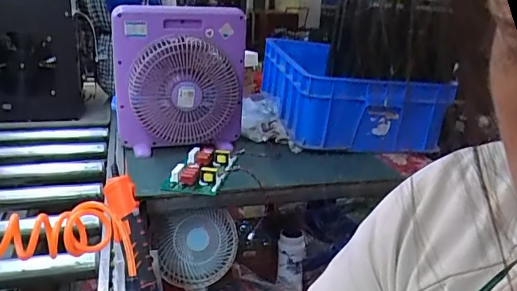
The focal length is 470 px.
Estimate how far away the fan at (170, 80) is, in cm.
113.0
